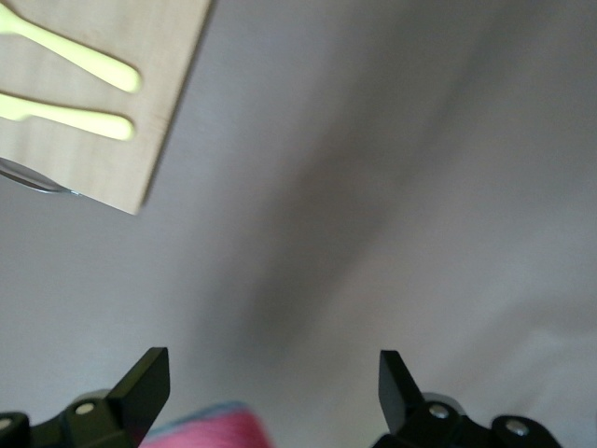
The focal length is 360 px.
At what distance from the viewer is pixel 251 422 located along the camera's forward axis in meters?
0.209

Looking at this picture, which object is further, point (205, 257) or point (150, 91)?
point (205, 257)

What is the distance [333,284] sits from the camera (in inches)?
17.68

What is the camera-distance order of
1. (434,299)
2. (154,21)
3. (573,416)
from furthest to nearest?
(573,416) → (434,299) → (154,21)

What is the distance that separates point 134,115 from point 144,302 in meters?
0.237

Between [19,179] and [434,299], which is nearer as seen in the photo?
[19,179]

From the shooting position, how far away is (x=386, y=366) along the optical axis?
5.27 inches

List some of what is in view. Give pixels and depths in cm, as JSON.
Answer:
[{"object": "cloth", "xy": [210, 431], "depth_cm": 19.2}]

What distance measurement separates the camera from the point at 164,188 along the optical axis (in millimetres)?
390

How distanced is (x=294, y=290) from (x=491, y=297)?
253 mm

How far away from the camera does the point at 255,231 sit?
415 mm

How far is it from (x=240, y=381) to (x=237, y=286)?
0.168 metres

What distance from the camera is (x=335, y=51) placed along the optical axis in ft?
1.094

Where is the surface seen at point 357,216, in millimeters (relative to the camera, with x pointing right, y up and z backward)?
(64, 11, -409)

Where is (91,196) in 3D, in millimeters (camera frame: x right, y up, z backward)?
(-222, 31, -381)

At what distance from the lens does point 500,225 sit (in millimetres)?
416

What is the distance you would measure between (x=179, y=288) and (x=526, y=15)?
0.462m

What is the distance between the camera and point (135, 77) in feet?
1.061
